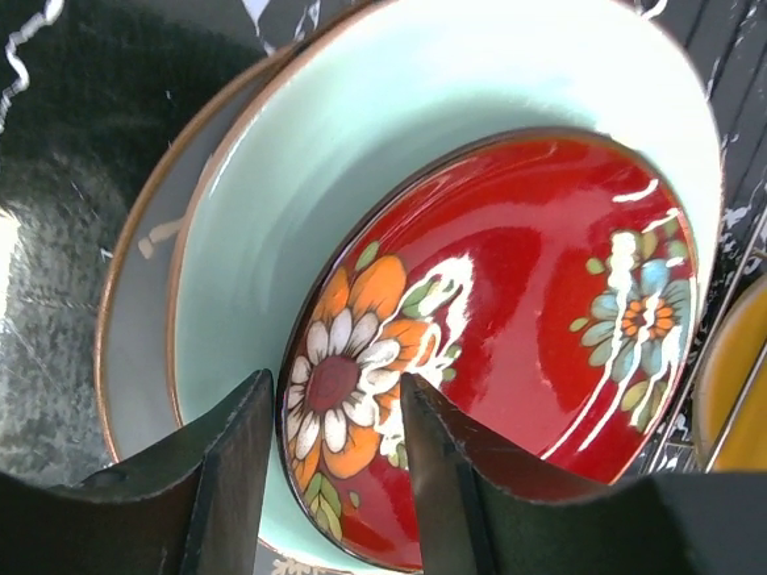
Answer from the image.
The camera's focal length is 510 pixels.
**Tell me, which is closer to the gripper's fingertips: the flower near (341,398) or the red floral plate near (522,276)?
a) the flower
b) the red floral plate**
a

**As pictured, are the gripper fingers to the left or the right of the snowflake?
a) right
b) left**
a

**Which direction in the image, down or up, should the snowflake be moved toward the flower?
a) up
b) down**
a

